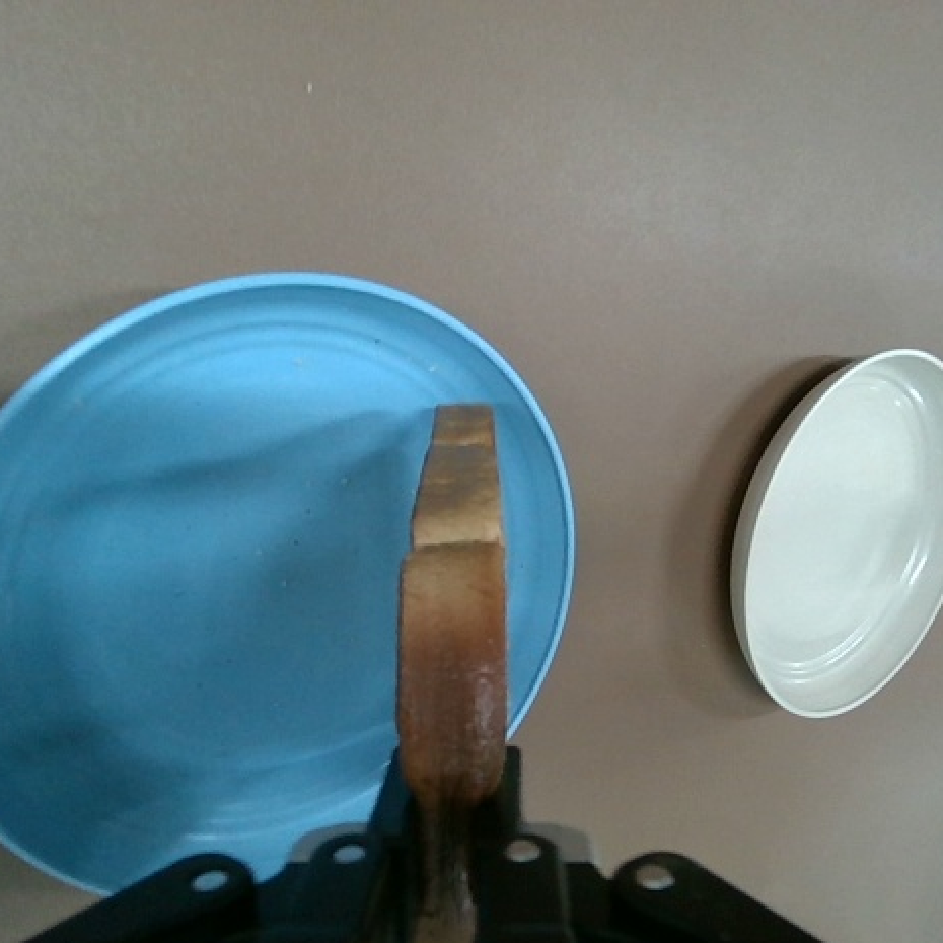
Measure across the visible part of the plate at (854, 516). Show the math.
Real span ≈ 19.4 cm
Edges: (791, 711), (911, 349)
Span in the image = √((911 − 791)² + (711 − 349)²) = 381 px
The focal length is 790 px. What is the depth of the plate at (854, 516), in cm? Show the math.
Distance = focal length × real span / span in the image = 790 × 19.4 / 381 = 40.2 cm
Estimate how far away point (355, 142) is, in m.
0.24
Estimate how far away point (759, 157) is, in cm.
33.6
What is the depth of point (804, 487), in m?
0.40
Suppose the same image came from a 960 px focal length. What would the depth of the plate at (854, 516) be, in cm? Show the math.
Distance = focal length × real span / span in the image = 960 × 19.4 / 381 = 48.9 cm
